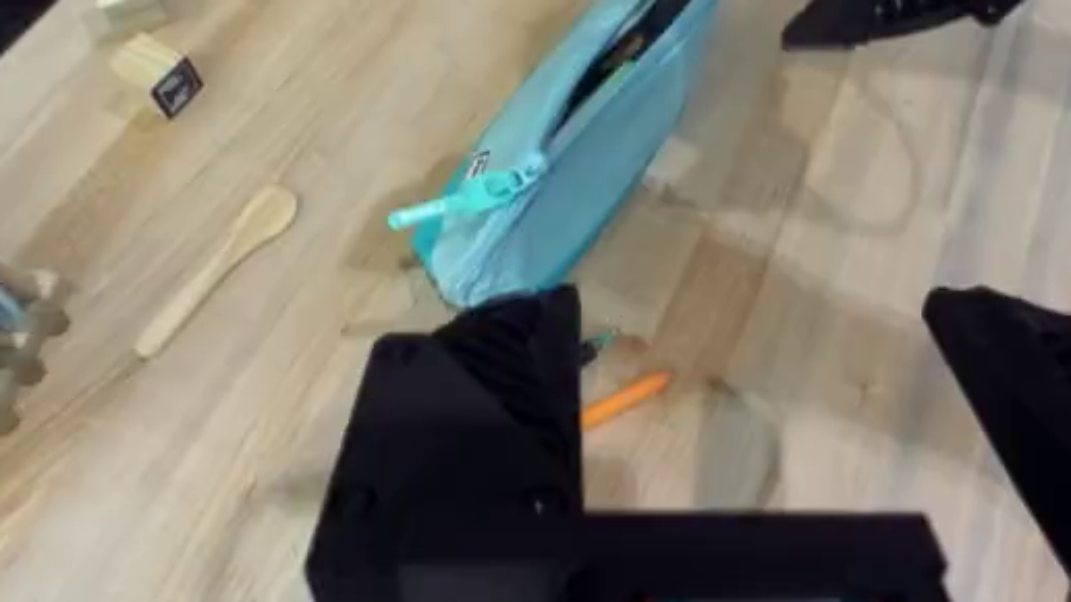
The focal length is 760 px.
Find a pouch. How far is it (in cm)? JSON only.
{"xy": [580, 129], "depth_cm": 35.6}
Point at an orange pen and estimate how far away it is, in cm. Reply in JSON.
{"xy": [623, 401], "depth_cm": 39.6}
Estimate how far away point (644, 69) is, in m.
0.375
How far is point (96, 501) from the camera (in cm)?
35.5
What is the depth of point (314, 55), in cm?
46.0
